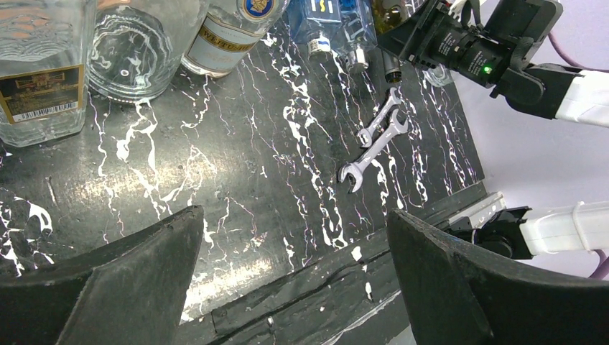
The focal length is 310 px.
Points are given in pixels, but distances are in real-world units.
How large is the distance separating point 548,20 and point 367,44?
22.2cm

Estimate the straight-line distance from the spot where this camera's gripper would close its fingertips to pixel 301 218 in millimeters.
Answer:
272

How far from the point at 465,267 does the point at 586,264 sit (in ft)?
2.757

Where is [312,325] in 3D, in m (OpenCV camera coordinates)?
(0.017, 0.191, 0.394)

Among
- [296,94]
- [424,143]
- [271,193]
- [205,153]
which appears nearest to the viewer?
[205,153]

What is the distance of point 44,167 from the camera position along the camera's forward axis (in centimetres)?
27.1

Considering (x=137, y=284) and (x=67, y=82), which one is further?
(x=67, y=82)

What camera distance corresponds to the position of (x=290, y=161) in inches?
16.80

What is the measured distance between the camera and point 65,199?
0.275 meters

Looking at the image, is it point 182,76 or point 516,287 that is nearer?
point 516,287

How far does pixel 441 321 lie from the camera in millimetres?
93

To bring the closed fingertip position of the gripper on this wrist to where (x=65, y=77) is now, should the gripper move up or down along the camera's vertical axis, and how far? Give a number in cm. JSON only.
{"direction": "up", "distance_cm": 7.9}

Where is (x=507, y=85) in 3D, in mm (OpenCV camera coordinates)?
(268, -115, 394)

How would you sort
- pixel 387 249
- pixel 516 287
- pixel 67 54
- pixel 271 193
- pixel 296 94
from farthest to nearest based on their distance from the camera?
pixel 387 249
pixel 296 94
pixel 271 193
pixel 67 54
pixel 516 287

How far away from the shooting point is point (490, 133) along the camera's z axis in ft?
2.469

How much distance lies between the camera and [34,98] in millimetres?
196

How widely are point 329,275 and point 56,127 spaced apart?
0.351m

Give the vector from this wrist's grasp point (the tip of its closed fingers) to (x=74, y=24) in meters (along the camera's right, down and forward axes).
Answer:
(-0.110, -0.093, 0.003)

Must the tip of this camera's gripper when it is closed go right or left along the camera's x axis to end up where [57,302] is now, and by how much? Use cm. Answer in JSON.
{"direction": "left", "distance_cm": 4.5}

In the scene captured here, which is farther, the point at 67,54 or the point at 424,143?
the point at 424,143

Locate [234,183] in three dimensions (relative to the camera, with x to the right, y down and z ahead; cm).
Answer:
(-7.7, 1.0, 37.2)

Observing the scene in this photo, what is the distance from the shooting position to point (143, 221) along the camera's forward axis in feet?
1.010

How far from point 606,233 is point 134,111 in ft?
1.939

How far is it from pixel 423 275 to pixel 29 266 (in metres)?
0.305

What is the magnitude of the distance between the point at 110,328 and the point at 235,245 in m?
0.285

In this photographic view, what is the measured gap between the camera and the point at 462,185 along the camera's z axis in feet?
2.252

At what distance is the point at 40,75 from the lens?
0.577ft
